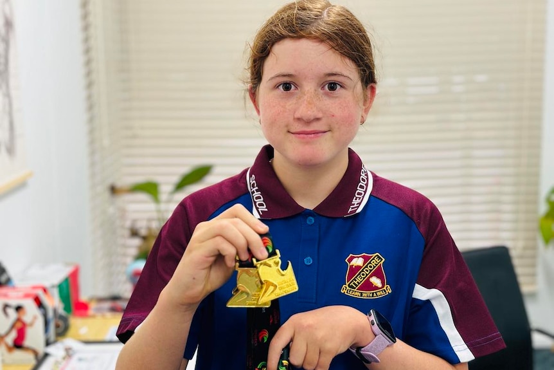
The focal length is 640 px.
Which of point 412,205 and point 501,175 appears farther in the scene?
point 501,175

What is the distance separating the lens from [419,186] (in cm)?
324

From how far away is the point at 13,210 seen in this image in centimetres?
205

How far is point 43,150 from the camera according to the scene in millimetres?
2359

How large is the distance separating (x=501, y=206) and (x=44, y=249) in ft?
7.23

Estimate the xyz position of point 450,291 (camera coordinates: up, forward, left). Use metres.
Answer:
(-0.16, 0.98, -0.27)

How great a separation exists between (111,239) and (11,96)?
3.97 ft

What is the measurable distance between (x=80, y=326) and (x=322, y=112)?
135 centimetres

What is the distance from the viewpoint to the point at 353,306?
3.19 ft

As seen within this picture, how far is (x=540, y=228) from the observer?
3102 millimetres

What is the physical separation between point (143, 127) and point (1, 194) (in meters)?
1.25

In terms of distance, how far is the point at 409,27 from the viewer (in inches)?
122

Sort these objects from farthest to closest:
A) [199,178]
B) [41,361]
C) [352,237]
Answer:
[199,178] > [41,361] > [352,237]

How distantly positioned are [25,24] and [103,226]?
3.69 feet

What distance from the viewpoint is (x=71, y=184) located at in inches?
105

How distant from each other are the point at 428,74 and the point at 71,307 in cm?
199

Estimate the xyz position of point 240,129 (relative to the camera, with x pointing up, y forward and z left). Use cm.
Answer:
(27, 315, 18)

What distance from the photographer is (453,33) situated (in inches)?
121

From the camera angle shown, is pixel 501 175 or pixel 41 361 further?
pixel 501 175

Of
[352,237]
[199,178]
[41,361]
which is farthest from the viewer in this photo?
[199,178]

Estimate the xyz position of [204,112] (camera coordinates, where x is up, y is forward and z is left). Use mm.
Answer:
(355, 3127, 354)

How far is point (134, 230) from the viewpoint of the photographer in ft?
9.66

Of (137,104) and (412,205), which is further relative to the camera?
(137,104)
